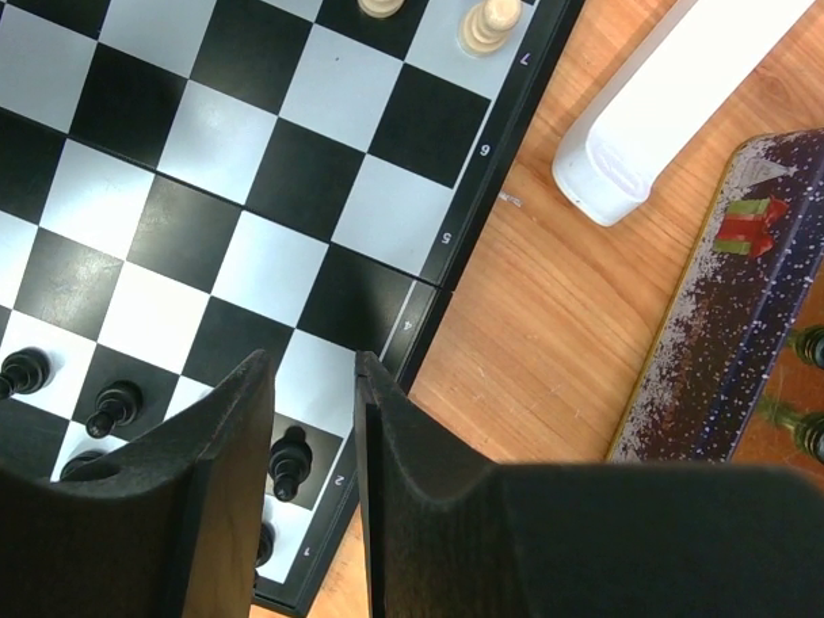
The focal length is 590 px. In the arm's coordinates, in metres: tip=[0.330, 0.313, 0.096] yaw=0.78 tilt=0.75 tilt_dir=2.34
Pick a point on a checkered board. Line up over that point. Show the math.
Checkered board: at (183, 184)
Where the gripper would land: (318, 326)
Offset right in the image ~ -0.045 m
Offset up in the image ~ 0.049 m
Image right, in the arm's axes = (cos(yaw), sin(yaw)) = (cos(0.78), sin(0.78)) = (0.711, 0.703)
Image up, in the arm's axes = (-sin(yaw), cos(yaw)) = (-0.703, 0.711)
Move = offset right * image right + offset up * image up = -0.045 * (0.711, 0.703) + 0.049 * (-0.703, 0.711) = (-0.066, 0.003) m
Goal = tip + move = (0.330, 0.313) + (-0.066, 0.003) = (0.264, 0.316) m
Length of the move = sqrt((-0.066)**2 + 0.003**2) = 0.066 m
Already lined up (within 0.02 m)? 0.066 >= 0.02, so no
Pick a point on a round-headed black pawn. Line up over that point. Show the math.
Round-headed black pawn: at (23, 374)
Where the gripper would land: (318, 326)
Offset right in the image ~ -0.101 m
Offset up in the image ~ -0.015 m
Image right, in the arm's axes = (cos(yaw), sin(yaw)) = (cos(0.78), sin(0.78)) = (0.711, 0.703)
Image up, in the arm's axes = (-sin(yaw), cos(yaw)) = (-0.703, 0.711)
Move = offset right * image right + offset up * image up = -0.101 * (0.711, 0.703) + (-0.015) * (-0.703, 0.711) = (-0.061, -0.082) m
Goal = tip + move = (0.330, 0.313) + (-0.061, -0.082) = (0.269, 0.231) m
Length of the move = sqrt((-0.061)**2 + (-0.082)**2) = 0.102 m
Already lined up (within 0.02 m)? 0.102 >= 0.02, so no
